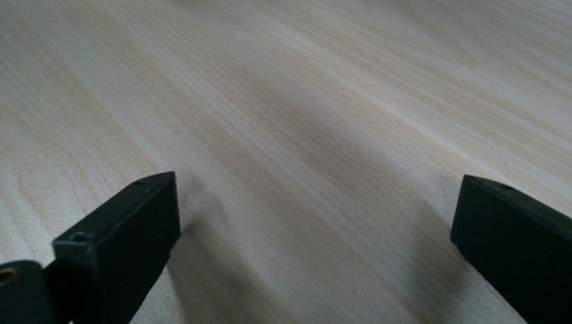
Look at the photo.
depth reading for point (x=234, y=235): 0.100 metres
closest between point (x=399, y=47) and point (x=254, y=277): point (x=254, y=277)
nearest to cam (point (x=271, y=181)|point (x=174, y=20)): point (x=271, y=181)
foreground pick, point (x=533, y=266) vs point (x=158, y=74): point (x=533, y=266)
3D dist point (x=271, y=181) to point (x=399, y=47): 0.091 metres
